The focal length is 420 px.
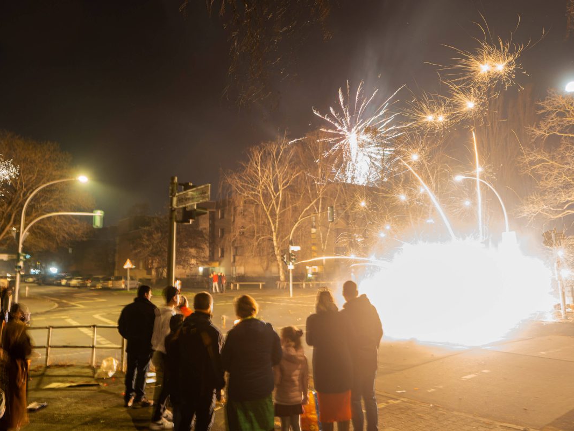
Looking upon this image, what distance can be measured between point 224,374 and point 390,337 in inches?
413

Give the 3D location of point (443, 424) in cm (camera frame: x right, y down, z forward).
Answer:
(214, 287, 577)

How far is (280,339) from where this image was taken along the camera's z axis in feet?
14.2

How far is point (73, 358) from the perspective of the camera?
1062 cm

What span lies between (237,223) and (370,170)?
1196 inches

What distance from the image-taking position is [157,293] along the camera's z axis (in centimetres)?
3580

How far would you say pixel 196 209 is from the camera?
319 inches

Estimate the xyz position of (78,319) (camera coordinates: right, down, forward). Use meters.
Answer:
(-9.56, 4.74, 18.92)

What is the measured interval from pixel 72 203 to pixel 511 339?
109ft

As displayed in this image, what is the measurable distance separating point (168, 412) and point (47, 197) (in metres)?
33.0

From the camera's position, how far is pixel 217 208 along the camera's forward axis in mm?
61449

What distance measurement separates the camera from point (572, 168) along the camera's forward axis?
20283 millimetres

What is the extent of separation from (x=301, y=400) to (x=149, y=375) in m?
4.62

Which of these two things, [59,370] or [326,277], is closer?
[59,370]

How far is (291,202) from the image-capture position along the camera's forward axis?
44.4m

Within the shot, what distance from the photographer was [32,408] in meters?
5.95

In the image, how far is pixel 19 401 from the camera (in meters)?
4.59

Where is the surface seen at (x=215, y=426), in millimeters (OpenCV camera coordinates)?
(-956, 2833, 5598)

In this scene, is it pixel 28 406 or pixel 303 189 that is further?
pixel 303 189

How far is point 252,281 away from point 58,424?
51.4m

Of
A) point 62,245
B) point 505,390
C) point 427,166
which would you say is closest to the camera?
point 505,390

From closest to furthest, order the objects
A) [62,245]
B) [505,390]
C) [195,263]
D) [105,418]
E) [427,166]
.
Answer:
[105,418], [505,390], [427,166], [62,245], [195,263]

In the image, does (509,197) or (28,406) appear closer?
(28,406)
